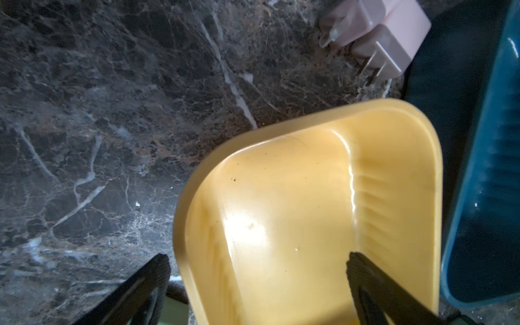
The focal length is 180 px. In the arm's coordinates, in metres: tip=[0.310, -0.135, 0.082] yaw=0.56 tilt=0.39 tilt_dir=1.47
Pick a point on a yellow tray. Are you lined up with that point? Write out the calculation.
Yellow tray: pixel (325, 184)
Going straight down, the gripper lands at: (238, 209)
Error right in the picture ≈ 0.083 m
Error up in the picture ≈ 0.015 m
Picture right, in the arm's axes = (cos(yaw), sin(yaw)) = (cos(0.56), sin(0.56)) = (0.847, 0.531)
Picture up, in the arm's axes = (-sin(yaw), cos(yaw)) = (-0.531, 0.847)
Move = error right * picture right + error up * picture up = 0.083 * (0.847, 0.531) + 0.015 * (-0.531, 0.847) = (0.062, 0.057) m
New position = tip + move = (0.310, -0.135) + (0.062, 0.057) = (0.372, -0.078) m
Length of the move = sqrt(0.062^2 + 0.057^2) = 0.084 m
Lined up (within 0.02 m)? 0.084 >= 0.02, so no
